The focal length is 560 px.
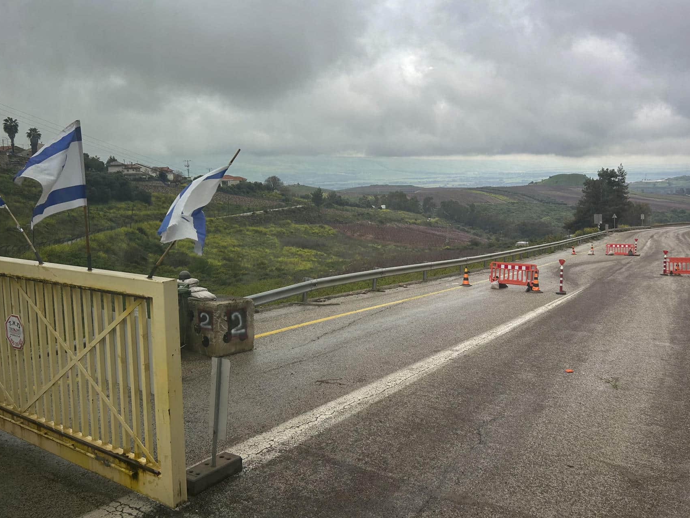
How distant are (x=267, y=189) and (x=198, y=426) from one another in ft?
206

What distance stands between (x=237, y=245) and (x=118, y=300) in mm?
35741

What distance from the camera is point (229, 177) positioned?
5849cm

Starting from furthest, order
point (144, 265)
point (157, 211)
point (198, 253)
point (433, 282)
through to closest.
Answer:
point (157, 211) > point (144, 265) > point (433, 282) > point (198, 253)

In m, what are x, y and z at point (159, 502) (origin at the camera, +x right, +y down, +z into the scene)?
(-1.31, 1.72, 3.95)

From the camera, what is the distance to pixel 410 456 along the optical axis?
4.76 m

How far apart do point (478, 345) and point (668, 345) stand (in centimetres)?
331

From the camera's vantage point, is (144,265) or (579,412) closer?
(579,412)

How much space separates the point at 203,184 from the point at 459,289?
13648mm

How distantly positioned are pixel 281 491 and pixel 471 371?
3958mm

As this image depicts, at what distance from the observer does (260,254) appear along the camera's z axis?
38712 mm

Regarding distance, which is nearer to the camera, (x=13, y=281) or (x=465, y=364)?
(x=13, y=281)

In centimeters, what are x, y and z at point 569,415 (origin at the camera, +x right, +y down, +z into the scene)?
(237, 164, 585)

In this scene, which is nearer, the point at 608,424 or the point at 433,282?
the point at 608,424

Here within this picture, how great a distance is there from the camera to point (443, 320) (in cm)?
1130

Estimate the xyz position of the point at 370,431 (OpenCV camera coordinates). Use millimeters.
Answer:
(241, 1649, 5334)

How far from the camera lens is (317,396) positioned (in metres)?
6.34

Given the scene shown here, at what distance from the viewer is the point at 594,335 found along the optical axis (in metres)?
10.0

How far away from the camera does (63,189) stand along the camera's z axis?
14.5 feet

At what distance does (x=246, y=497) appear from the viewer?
4.03 m

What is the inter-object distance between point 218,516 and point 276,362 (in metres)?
4.03

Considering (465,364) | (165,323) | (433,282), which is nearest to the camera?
(165,323)

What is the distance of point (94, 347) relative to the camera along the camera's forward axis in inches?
163
